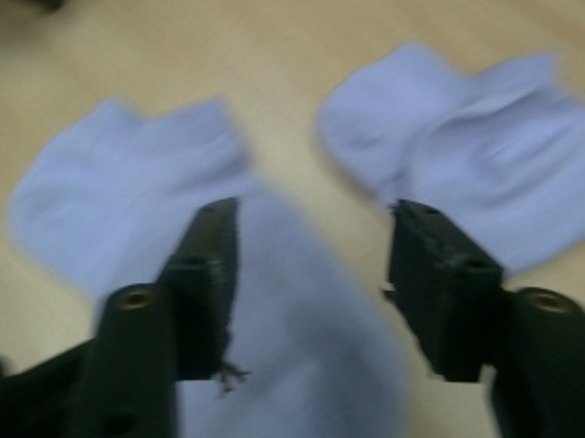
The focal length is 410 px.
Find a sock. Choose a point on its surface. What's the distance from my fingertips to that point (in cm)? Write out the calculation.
Where the fingertips would meet: at (306, 245), depth ≈ 11.2 cm
Sock: at (483, 144), depth ≈ 16.5 cm
Forward = object depth - fingertip depth = 16.5 - 11.2 = 5.3 cm
Right of the fingertips ≈ 7.7 cm
Down from the fingertips ≈ -3.7 cm
Distance = √(forward² + right² + down²) = √(5.3² + 7.7² + (-3.7)²) = 10.1 cm
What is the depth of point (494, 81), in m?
0.166
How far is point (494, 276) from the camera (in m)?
0.070
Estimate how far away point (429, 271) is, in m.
0.078
